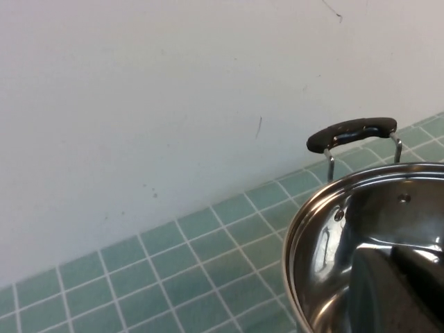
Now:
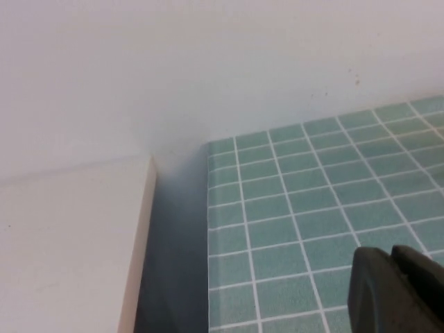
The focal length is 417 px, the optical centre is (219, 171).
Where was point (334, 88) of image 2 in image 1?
[130, 207]
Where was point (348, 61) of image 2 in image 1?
[141, 179]
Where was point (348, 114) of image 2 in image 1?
[152, 230]
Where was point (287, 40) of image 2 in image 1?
[61, 169]
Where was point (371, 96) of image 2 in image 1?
[173, 208]
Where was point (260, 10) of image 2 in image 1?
[16, 143]
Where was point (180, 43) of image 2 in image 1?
out of view
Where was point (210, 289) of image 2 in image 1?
out of view
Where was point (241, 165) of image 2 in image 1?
out of view
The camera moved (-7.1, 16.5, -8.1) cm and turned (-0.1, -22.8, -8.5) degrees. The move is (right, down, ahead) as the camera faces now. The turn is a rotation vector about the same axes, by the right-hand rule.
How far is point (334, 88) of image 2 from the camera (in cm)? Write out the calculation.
Match in image 1: (130, 207)
Lens distortion: small
With the camera's turn undone = (130, 207) rotated by (0.1, 22.8, 8.5) degrees = (293, 205)
Disparity in y = 205 - 88 = 117 px
Pixels from centre = 205 - 171 = 34 px
Depth = (focal length * move down - pixels from centre * move ahead) / disparity = (417 * 16.5 - 34 * (-8.1)) / 117 = (6880.5 - (-275.4)) / 117 = 7155.9 / 117 = 61.2 cm
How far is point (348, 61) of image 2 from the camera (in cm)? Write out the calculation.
Match in image 1: (141, 179)
Lens distortion: small
With the camera's turn undone = (141, 179) rotated by (0.1, 22.8, 8.5) degrees = (308, 179)
Disparity in y = 179 - 61 = 118 px
Pixels from centre = 179 - 171 = 8 px
Depth = (focal length * move down - pixels from centre * move ahead) / disparity = (417 * 16.5 - 8 * (-8.1)) / 118 = (6880.5 - (-64.8)) / 118 = 6945.3 / 118 = 58.9 cm
